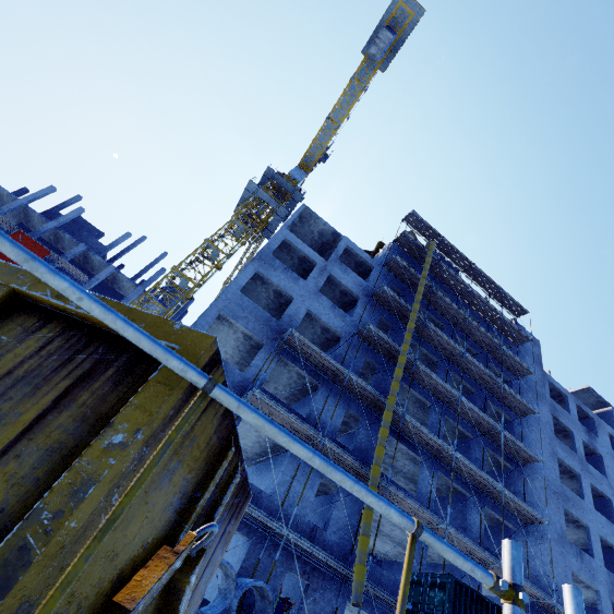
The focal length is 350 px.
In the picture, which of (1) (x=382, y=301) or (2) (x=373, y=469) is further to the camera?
(1) (x=382, y=301)

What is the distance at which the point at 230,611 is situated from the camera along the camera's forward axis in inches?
371

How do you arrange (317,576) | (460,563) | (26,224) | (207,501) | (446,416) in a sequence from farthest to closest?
1. (26,224)
2. (446,416)
3. (317,576)
4. (207,501)
5. (460,563)

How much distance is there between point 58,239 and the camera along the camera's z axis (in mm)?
43293

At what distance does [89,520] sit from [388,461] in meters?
25.5

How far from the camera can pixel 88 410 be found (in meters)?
1.26

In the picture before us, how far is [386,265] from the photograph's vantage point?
28.0 metres

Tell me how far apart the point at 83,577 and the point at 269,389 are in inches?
906

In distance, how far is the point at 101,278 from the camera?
1638 inches

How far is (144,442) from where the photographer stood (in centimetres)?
118

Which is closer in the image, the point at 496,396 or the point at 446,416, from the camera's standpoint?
the point at 446,416

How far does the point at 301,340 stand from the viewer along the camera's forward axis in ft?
62.2

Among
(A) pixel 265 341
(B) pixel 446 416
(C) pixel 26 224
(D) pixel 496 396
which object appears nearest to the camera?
(A) pixel 265 341

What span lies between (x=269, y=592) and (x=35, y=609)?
11.5 m

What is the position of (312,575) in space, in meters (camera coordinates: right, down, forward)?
(0.28, 11.35, 15.04)

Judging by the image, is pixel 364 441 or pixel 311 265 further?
pixel 311 265

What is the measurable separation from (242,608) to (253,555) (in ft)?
5.22

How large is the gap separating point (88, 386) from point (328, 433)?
18566mm

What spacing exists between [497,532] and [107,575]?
29572 mm

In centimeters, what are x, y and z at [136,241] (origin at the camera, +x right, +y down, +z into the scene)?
(-2607, -1017, 5500)

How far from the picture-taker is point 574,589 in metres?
1.01

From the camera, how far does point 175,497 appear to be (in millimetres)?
1507

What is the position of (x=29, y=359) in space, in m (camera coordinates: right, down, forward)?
(-1.07, 0.20, 1.41)
